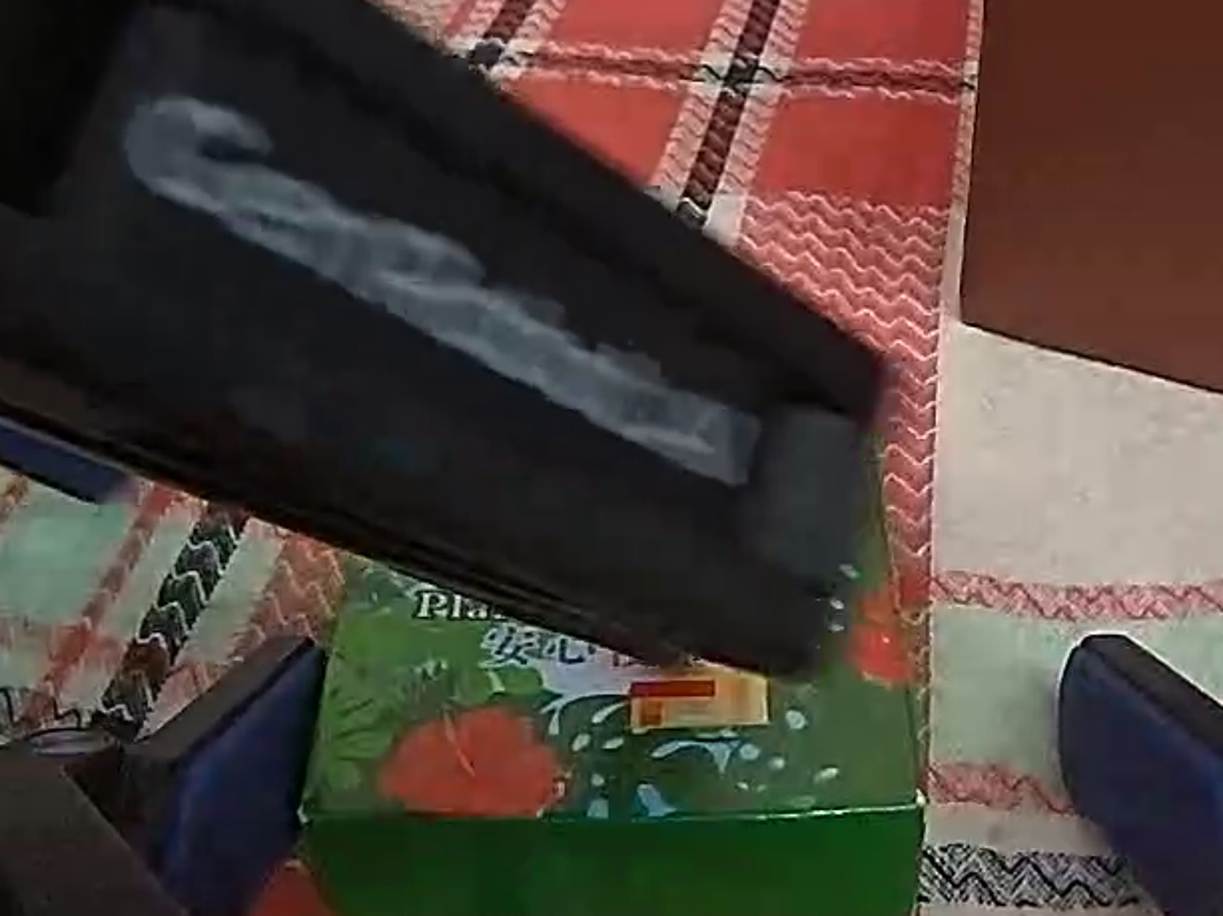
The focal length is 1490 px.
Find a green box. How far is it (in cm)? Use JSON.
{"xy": [615, 787], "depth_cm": 11.5}
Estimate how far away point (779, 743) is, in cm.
11.9
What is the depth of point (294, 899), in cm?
13.8
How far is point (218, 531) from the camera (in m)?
0.185
